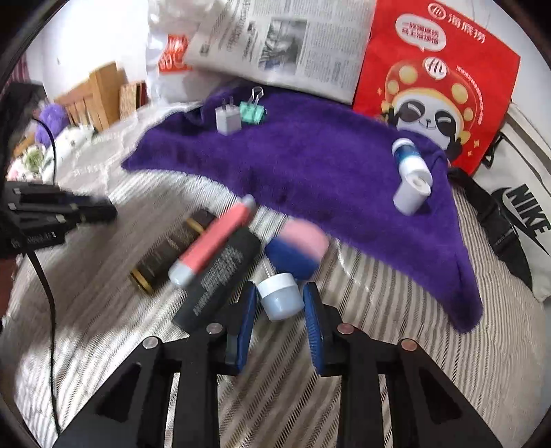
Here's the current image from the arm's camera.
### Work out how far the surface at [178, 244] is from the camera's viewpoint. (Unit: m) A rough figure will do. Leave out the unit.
0.13

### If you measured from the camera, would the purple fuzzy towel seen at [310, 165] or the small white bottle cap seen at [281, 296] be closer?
small white bottle cap

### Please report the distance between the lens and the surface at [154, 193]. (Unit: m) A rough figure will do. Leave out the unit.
0.18

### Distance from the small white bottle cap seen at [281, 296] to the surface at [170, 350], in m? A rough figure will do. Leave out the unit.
0.06

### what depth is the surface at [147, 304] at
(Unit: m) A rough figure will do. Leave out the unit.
0.11

